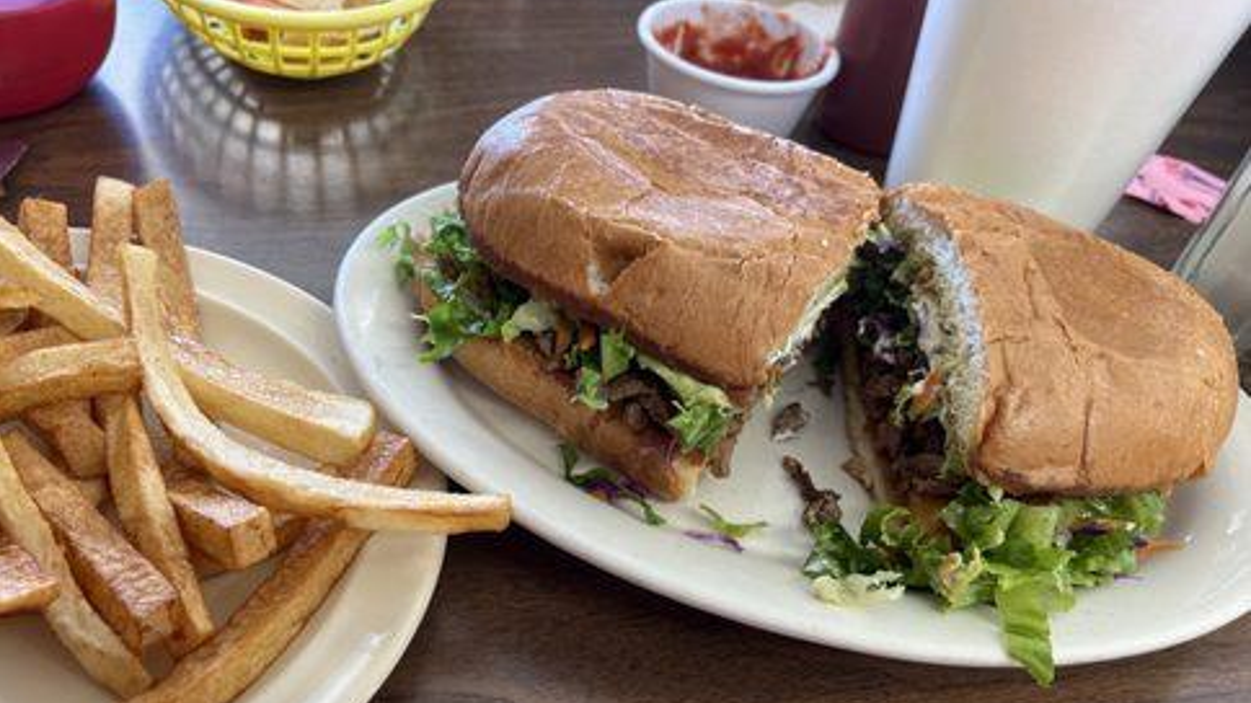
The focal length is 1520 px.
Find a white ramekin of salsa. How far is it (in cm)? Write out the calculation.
Position in the image: (735, 58)
Endpoints: (639, 32), (828, 83)
Span in the image = √((828 − 639)² + (83 − 32)²) = 196 px
Physical span ≈ 6.1 cm
Distance = focal length × physical span ÷ span in the image = 1520 × 6.1 ÷ 196 = 47.3 cm
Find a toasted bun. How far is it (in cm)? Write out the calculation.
Position in the image: (668, 226)
Endpoints: (466, 169), (843, 272)
Span in the image = √((843 − 466)² + (272 − 169)²) = 391 px
Physical span ≈ 9.5 cm
Distance = focal length × physical span ÷ span in the image = 1520 × 9.5 ÷ 391 = 36.9 cm
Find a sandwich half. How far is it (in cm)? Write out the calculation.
Position in the image: (1017, 409)
Endpoints: (1006, 647), (1048, 218)
Span in the image = √((1048 − 1006)² + (647 − 218)²) = 431 px
Physical span ≈ 10.4 cm
Distance = focal length × physical span ÷ span in the image = 1520 × 10.4 ÷ 431 = 36.7 cm
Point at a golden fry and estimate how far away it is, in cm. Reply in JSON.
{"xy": [197, 363], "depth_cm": 32.7}
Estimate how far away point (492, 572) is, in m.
0.34
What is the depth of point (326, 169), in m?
0.46
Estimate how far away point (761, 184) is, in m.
0.39
